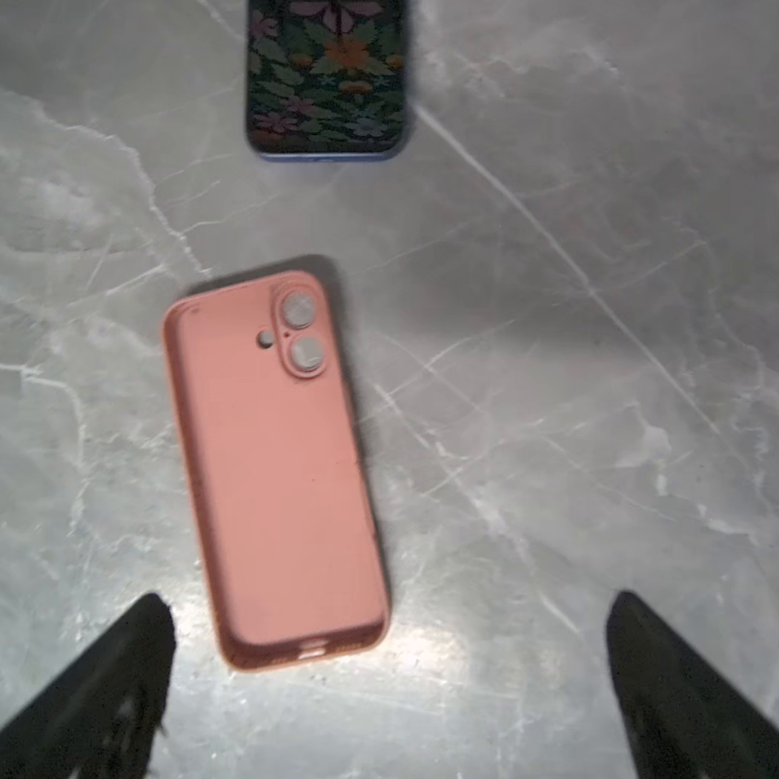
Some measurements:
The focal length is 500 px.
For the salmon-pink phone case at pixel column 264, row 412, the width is 0.076 meters.
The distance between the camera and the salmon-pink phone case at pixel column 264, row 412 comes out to 0.218 meters.
